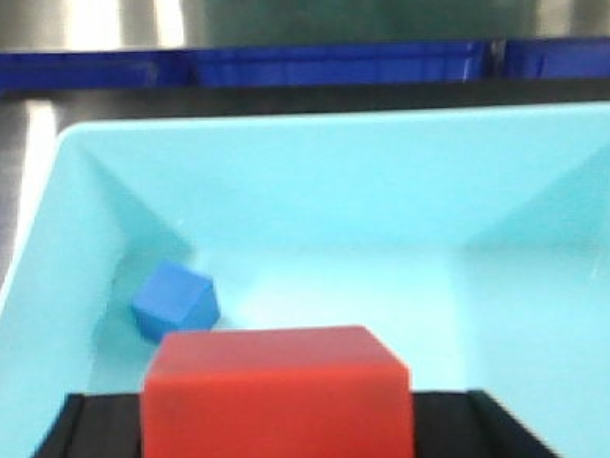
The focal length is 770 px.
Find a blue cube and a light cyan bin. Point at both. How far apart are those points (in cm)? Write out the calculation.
Blue cube: at (176, 300), depth: about 41.3 cm
Light cyan bin: at (535, 253), depth: about 45.7 cm
Difference in the image plane: about 20.7 cm
Depth difference = 45.7 - 41.3 = 4.4 cm
Total distance = sqrt(difference in the image plane^2 + depth difference^2) = sqrt(20.7^2 + 4.4^2) = 21.2 cm
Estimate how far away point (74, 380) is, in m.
0.41
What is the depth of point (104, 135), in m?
0.42
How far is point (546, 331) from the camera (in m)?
0.42
